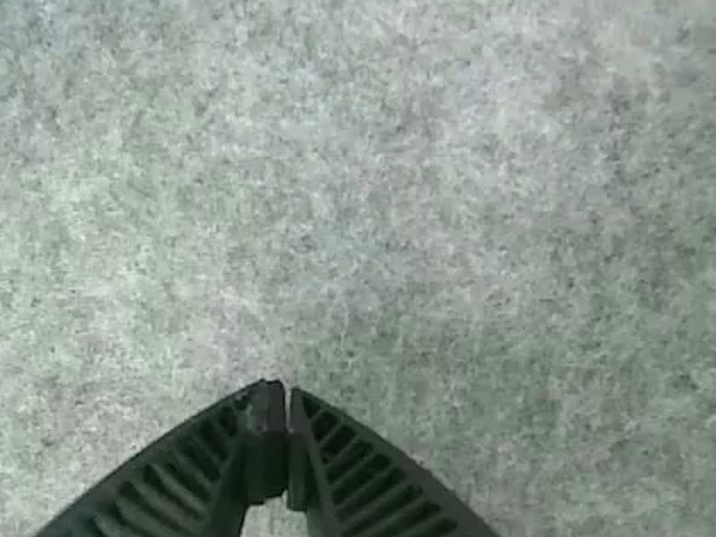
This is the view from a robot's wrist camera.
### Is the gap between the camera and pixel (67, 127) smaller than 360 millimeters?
Yes

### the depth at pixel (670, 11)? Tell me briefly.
From the viewpoint of this photo, pixel (670, 11) is 5.5 inches away.

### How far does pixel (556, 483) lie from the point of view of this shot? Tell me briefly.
Along the camera's viewing axis, pixel (556, 483) is 5.2 inches out.

